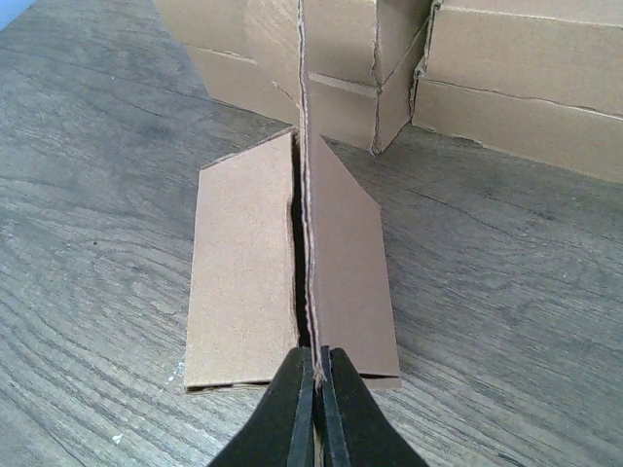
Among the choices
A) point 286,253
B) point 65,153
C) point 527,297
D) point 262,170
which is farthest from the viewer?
point 65,153

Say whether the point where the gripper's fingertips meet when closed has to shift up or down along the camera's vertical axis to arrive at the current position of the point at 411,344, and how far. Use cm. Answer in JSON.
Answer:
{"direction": "down", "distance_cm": 3.6}

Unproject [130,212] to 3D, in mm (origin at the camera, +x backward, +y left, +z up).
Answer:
(-324, 153, 18)

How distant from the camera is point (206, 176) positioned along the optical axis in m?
0.19

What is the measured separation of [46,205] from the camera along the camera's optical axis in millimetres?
343

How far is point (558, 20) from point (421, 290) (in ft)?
0.56

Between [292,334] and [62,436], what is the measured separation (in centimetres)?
21.4

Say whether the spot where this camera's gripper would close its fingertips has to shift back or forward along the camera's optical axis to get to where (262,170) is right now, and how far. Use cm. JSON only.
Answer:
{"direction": "forward", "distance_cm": 7.6}

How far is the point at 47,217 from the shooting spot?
33.7 centimetres

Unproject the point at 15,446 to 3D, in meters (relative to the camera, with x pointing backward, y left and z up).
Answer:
(-0.248, 0.194, -0.140)

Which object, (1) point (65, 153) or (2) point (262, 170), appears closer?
(2) point (262, 170)

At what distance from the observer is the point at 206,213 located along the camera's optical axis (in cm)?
18.1

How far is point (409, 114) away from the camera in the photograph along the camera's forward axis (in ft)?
1.04

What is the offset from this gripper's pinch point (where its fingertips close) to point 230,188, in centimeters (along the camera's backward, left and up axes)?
(-8.3, 3.9, 5.6)

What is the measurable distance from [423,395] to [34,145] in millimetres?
428

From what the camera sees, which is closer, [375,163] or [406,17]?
[406,17]

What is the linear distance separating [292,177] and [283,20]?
0.13m

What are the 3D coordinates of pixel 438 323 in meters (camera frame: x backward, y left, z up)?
(-0.241, -0.082, -0.057)

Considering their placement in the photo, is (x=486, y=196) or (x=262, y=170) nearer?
(x=262, y=170)

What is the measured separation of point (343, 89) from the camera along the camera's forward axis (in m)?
0.27

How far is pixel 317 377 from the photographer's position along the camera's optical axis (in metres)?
0.08

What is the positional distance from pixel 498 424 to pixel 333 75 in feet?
0.79

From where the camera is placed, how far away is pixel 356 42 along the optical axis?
23.3cm

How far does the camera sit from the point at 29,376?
0.27 meters

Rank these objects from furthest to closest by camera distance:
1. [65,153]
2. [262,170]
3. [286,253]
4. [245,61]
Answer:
[65,153] > [245,61] > [262,170] > [286,253]

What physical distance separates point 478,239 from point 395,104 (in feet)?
0.38

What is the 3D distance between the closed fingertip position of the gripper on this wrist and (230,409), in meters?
0.17
